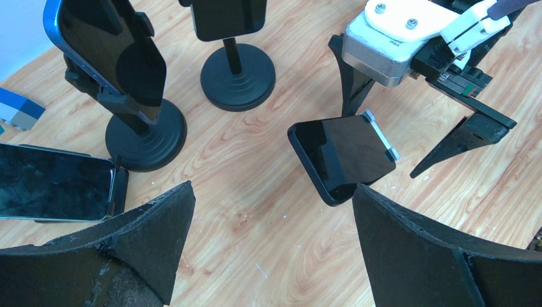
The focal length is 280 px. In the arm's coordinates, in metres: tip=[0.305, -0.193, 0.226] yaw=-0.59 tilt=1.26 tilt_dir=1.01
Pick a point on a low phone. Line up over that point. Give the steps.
Low phone: at (59, 187)
Where the gripper would land: (284, 230)
Error right in the image ≈ -0.231 m
Error up in the image ≈ 0.031 m
Image right, in the arm's axes = (cos(yaw), sin(yaw)) = (cos(-0.59), sin(-0.59)) = (0.831, -0.556)
Image up, in the arm's axes = (-sin(yaw), cos(yaw)) = (0.556, 0.831)
Move = error right × image right + error up × image up = -0.231 × (0.831, -0.556) + 0.031 × (0.556, 0.831) = (-0.175, 0.154) m
Target = tip + move = (0.305, -0.193) + (-0.175, 0.154) = (0.130, -0.039) m
Distance to move = √((-0.175)² + 0.154²) = 0.233 m
Lined up before the move (within 0.02 m)? 0.233 ≥ 0.02, so no
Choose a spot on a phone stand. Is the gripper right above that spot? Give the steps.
Phone stand: at (238, 78)
Where the gripper would land: (284, 230)
Error right in the image ≈ -0.067 m
Error up in the image ≈ 0.209 m
Image right, in the arm's axes = (cos(yaw), sin(yaw)) = (cos(-0.59), sin(-0.59)) = (0.831, -0.556)
Image up, in the arm's axes = (-sin(yaw), cos(yaw)) = (0.556, 0.831)
Move = error right × image right + error up × image up = -0.067 × (0.831, -0.556) + 0.209 × (0.556, 0.831) = (0.061, 0.211) m
Target = tip + move = (0.305, -0.193) + (0.061, 0.211) = (0.366, 0.018) m
Distance to move = √(0.061² + 0.211²) = 0.220 m
Lined up (within 0.02 m)? 0.220 ≥ 0.02, so no
